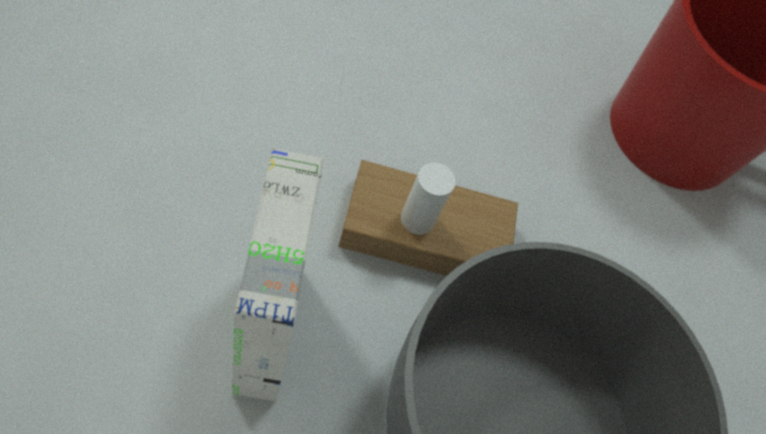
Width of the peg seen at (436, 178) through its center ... 1.4 centimetres
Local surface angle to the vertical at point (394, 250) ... 0°
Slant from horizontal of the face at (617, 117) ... 86°
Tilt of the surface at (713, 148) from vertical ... 4°
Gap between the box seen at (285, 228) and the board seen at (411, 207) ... 1.8 centimetres
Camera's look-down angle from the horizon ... 59°
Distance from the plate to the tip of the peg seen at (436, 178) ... 3.1 centimetres
